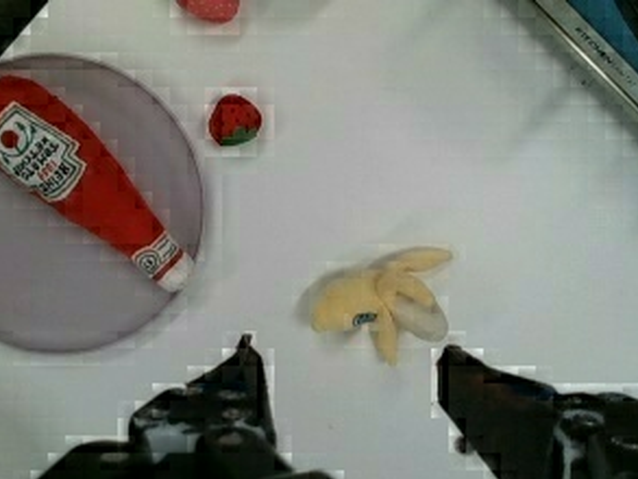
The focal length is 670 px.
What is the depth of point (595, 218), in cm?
59.7
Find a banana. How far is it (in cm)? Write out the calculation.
Pixel: (377, 303)
Endpoints: (370, 264), (398, 349)
Apparent size = sqrt((398 - 370)^2 + (349 - 264)^2) = 89 px
Actual size ≈ 7.8 cm
Depth = focal length * actual size / apparent size = 670 * 7.8 / 89 = 58.7 cm
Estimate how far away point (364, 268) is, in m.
0.589
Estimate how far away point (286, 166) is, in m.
0.590
